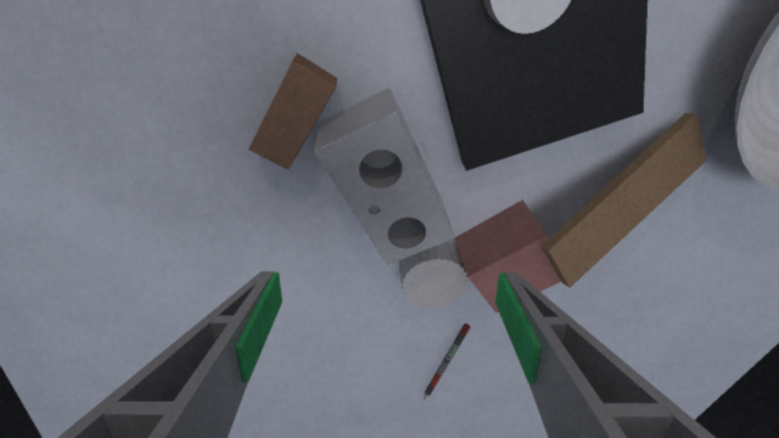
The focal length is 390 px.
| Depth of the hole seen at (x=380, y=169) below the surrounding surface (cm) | 2.8 |
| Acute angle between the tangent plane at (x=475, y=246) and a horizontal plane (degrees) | 90 |
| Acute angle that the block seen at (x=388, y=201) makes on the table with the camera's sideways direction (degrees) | 65 |
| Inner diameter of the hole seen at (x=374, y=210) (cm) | 0.7 |
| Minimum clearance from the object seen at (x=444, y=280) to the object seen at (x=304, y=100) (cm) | 12.1 |
